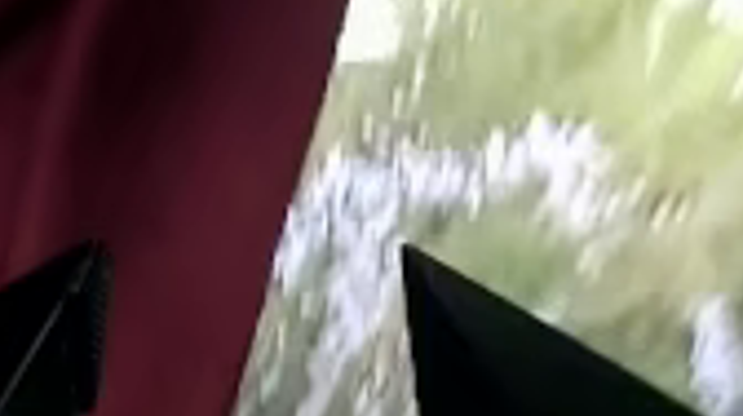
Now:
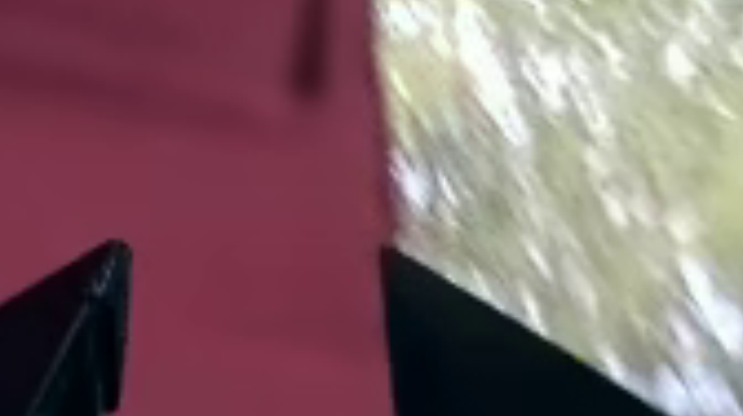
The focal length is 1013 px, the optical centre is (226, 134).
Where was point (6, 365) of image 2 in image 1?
on the gripper
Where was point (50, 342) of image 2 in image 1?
on the gripper
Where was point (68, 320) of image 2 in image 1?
on the gripper
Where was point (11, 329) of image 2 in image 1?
on the gripper
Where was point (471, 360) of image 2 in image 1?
on the gripper
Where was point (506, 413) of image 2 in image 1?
on the gripper
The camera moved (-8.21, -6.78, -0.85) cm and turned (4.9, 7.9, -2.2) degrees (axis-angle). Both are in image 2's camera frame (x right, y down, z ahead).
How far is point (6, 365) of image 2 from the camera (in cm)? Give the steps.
Match in image 1: it moves with the camera, so can't triangulate
Depth: about 14.4 cm
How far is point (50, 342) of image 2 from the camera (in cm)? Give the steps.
Match in image 1: it moves with the camera, so can't triangulate
Depth: about 15.7 cm
